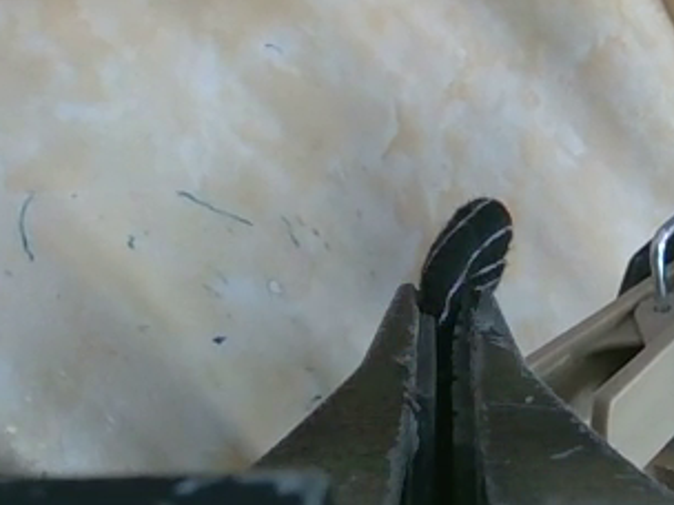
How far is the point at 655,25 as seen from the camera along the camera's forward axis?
487 mm

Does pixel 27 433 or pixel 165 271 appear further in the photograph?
pixel 165 271

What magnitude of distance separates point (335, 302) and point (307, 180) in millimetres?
40

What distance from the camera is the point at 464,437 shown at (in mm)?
90

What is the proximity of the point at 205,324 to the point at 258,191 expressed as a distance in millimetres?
47

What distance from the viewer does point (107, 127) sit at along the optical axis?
0.271 m

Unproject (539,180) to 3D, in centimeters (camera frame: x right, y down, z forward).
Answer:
(8.2, -2.9, 38.0)

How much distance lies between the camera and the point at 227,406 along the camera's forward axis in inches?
10.41

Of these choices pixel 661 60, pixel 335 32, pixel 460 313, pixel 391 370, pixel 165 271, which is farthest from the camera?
pixel 661 60

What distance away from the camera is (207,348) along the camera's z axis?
0.877 ft

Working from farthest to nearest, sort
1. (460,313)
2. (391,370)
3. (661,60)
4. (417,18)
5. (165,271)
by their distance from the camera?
(661,60) → (417,18) → (165,271) → (460,313) → (391,370)

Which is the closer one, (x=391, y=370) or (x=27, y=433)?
(x=391, y=370)

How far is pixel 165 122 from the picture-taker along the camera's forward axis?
0.926 feet

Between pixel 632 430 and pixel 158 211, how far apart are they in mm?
150

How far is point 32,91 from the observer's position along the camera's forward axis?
26.0 centimetres

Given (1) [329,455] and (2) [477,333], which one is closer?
(1) [329,455]

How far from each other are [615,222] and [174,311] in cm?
21.6

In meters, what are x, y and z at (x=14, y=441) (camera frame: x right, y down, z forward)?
(-0.072, 0.043, 0.230)

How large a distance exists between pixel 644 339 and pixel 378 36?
0.663 feet

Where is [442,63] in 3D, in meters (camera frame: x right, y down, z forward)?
(0.041, -0.074, 0.368)

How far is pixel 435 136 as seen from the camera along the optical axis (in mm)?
351

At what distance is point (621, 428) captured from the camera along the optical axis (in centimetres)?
16.7

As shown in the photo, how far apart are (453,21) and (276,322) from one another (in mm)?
164
